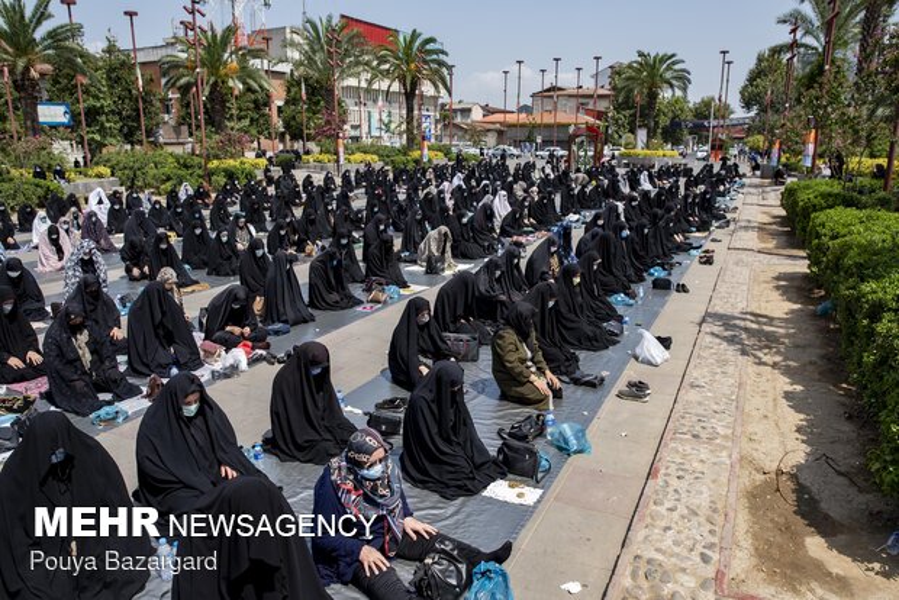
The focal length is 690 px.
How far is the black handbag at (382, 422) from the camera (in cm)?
732.8
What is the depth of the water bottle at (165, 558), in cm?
513.9
